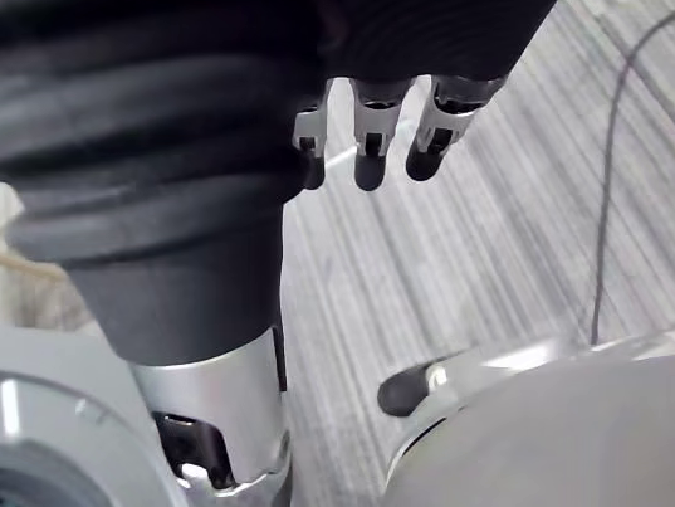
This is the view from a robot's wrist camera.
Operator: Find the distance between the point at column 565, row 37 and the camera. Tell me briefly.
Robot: That's 672 mm.
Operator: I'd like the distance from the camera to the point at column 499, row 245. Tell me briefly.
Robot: Depth: 624 mm.
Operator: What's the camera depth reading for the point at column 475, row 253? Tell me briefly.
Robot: About 631 mm.
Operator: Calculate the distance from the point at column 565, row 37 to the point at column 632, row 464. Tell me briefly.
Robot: Somewhere around 728 mm.
